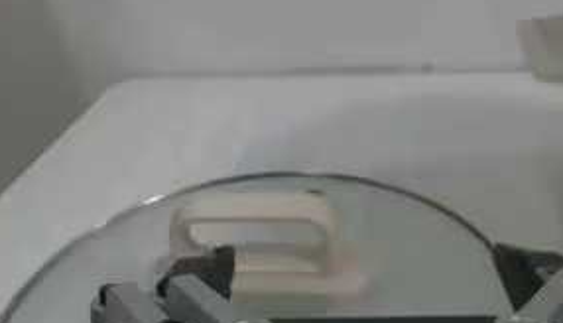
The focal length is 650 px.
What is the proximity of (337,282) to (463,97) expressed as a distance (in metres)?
0.321

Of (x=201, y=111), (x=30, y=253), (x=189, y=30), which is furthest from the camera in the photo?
(x=189, y=30)

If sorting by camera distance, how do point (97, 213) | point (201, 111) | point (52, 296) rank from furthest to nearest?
point (201, 111)
point (97, 213)
point (52, 296)

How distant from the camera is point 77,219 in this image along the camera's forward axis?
474 mm

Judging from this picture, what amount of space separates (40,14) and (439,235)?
0.505m

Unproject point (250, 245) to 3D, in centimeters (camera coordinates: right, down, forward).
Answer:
(-1.5, 4.3, 34.2)

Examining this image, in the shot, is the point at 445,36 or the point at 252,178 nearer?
the point at 252,178

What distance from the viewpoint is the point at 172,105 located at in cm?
63.6

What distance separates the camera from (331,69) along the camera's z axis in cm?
67.5

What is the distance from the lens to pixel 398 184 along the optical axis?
0.473 metres

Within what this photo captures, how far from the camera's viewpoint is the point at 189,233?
34.5 cm

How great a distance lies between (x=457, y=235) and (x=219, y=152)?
0.726 feet

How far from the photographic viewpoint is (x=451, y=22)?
63.1cm

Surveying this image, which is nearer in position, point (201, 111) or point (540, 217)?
point (540, 217)

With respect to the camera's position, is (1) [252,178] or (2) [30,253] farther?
(1) [252,178]

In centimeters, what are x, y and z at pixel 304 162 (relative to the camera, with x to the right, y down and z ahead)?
(1.9, 0.0, 51.3)

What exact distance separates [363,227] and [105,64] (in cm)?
41.2

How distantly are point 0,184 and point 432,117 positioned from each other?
534 mm

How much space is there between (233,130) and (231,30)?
14.7cm

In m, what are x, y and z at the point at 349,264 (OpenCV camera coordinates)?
(0.036, 0.054, 0.343)

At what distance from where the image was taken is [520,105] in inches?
22.40

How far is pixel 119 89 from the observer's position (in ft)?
2.250

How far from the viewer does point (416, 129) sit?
0.548 meters
